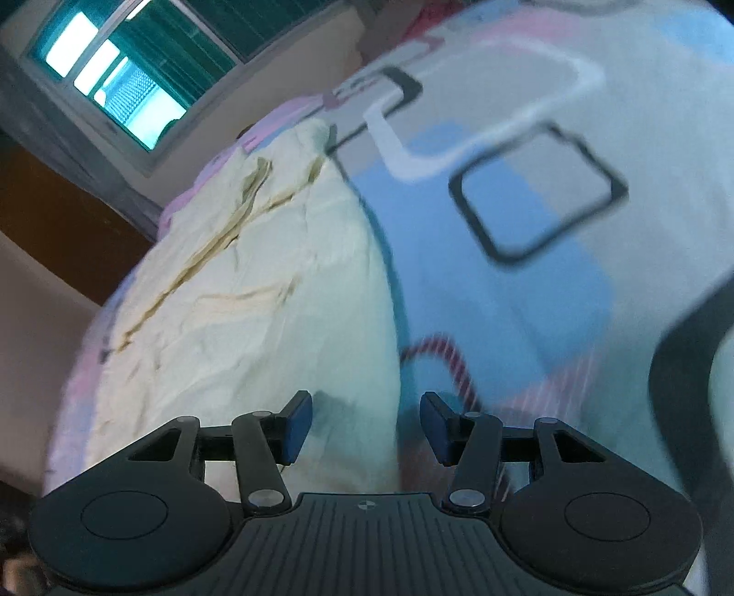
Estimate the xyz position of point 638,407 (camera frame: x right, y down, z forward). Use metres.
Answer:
(0.116, 0.039, 0.110)

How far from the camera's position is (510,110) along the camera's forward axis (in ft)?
0.825

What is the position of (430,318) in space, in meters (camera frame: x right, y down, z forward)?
(0.035, 0.001, 0.197)

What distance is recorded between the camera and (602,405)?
0.397ft

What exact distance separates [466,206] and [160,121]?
2196mm

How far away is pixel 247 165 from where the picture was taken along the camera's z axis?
49.5cm

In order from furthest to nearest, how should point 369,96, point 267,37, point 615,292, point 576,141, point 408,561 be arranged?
point 267,37
point 369,96
point 576,141
point 615,292
point 408,561

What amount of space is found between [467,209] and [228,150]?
94.5 centimetres

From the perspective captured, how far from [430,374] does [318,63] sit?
2.044 meters

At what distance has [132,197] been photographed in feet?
5.446

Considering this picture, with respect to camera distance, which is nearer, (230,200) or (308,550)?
(308,550)

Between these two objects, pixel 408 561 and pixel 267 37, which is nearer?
pixel 408 561

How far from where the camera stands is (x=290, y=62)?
1.515 meters

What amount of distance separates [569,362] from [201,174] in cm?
111.3

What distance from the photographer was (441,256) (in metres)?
0.215

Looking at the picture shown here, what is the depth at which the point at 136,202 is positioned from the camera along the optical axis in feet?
5.538

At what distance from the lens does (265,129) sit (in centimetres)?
78.7

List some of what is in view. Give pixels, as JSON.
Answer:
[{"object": "window", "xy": [114, 87]}]
